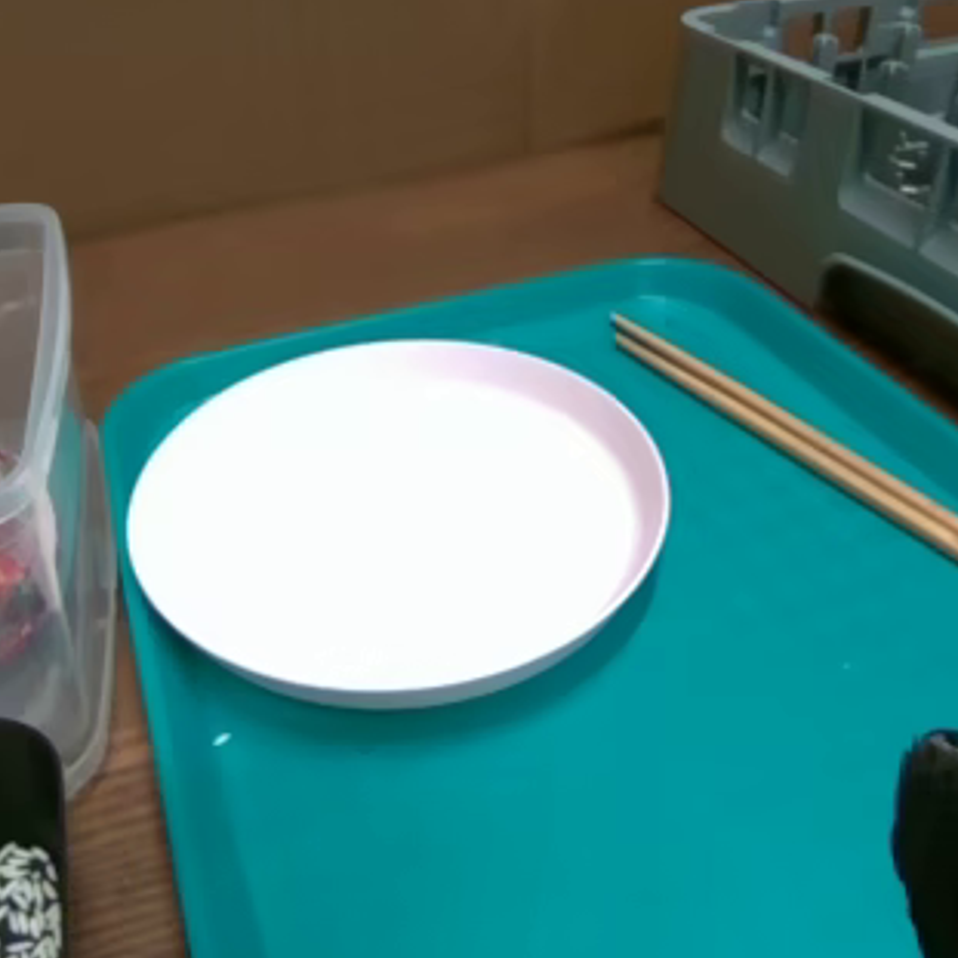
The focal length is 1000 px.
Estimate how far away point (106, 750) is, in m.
0.292
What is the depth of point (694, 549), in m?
0.348
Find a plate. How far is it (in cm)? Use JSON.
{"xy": [395, 525], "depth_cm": 36.0}
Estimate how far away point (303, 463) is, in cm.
38.7
